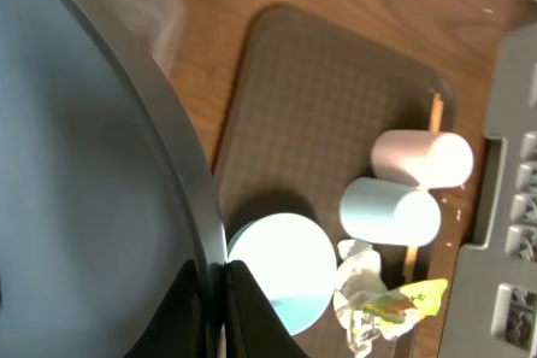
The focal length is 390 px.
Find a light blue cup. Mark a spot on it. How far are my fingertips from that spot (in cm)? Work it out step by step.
Where the fingertips would meet: at (210, 280), depth ≈ 9.5 cm
Light blue cup: at (282, 245), depth ≈ 42.7 cm
Ahead = object depth - fingertip depth = 42.7 - 9.5 = 33.2 cm
Right of the fingertips ≈ 7.5 cm
Down from the fingertips ≈ 7.9 cm
Total distance = sqrt(ahead^2 + right^2 + down^2) = sqrt(33.2^2 + 7.5^2 + 7.9^2) = 34.9 cm
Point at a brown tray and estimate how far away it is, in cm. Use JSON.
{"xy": [330, 91], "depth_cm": 46.7}
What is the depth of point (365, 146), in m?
0.478
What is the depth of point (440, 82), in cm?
52.2
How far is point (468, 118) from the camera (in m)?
0.535
